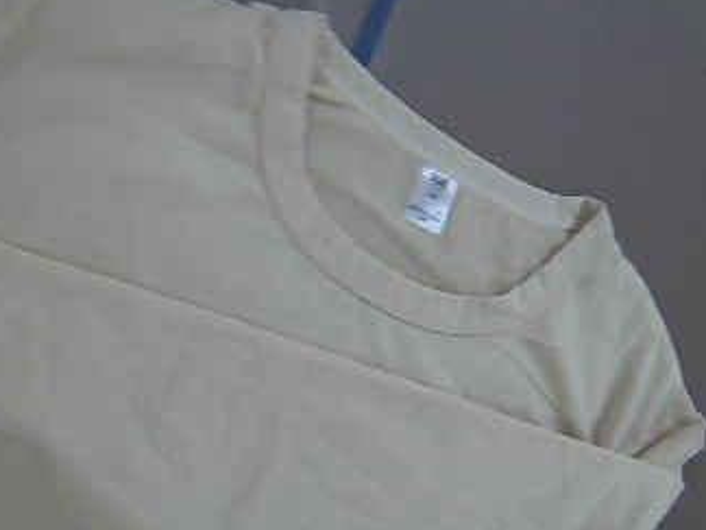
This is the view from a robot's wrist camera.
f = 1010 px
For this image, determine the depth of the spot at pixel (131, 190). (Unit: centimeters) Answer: ~37.2 centimeters
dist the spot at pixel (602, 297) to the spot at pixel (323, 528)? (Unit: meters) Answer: ~0.182 meters
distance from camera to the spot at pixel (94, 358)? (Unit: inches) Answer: ~14.2 inches
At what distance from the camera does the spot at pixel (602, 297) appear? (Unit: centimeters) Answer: ~48.8 centimeters
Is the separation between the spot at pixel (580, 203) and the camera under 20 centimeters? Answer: No
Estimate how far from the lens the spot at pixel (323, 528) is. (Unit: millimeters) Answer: ~403 millimeters
